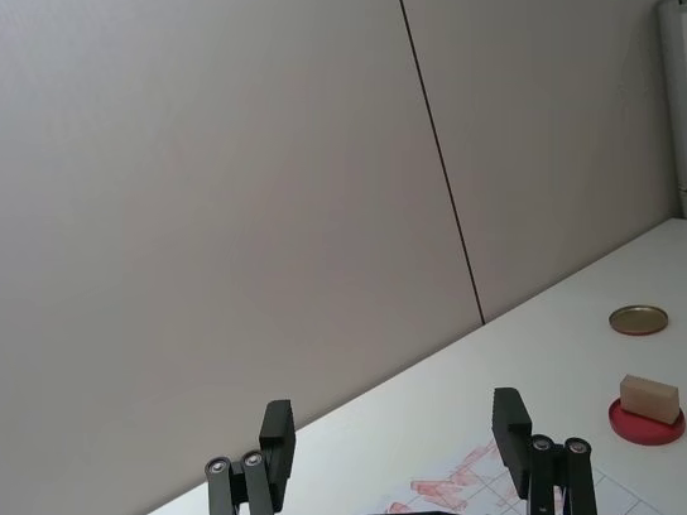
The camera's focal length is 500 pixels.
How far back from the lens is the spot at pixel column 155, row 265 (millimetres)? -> approximately 490 millimetres
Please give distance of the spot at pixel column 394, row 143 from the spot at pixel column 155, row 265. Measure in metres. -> approximately 0.294 metres
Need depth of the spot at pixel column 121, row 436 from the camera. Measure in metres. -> approximately 0.499 metres
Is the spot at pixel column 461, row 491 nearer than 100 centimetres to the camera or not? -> yep
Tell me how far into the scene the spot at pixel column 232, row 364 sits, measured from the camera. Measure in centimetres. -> approximately 53.7 centimetres
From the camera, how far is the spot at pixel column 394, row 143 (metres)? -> approximately 0.579 metres
